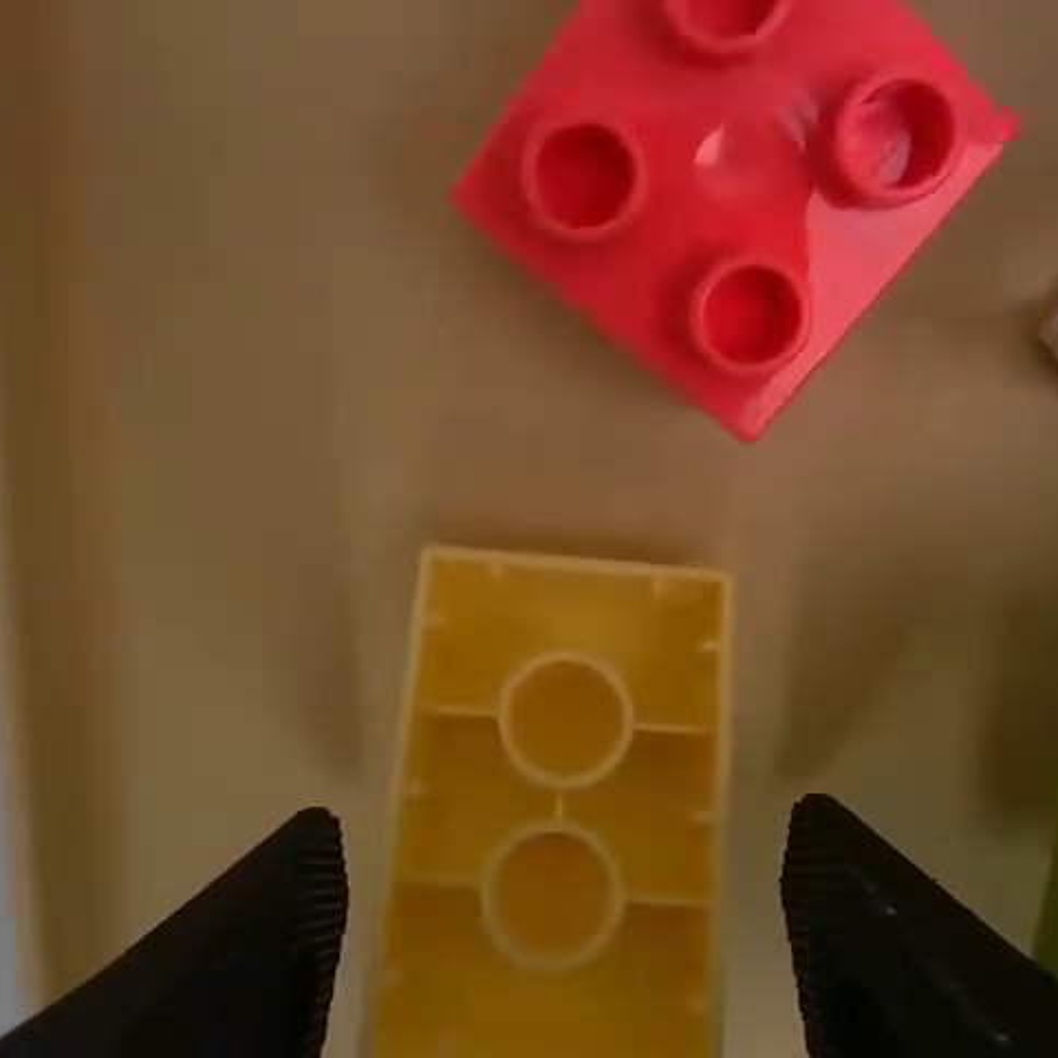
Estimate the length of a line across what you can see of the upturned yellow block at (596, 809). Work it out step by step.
Real size: about 3.2 cm
Edges: (396, 802), (720, 814)
Apparent size = sqrt((720 - 396)^2 + (814 - 802)^2) = 324 px
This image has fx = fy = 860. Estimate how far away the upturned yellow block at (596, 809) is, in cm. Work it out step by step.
Distance from the camera = focal length * real size / apparent size = 860 * 3.2 / 324 = 8.5 cm
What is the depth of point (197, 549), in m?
0.101
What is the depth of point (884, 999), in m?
0.068
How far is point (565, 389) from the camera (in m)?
0.094
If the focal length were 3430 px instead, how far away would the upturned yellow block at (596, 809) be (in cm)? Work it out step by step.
Distance from the camera = focal length * real size / apparent size = 3430 * 3.2 / 324 = 33.9 cm
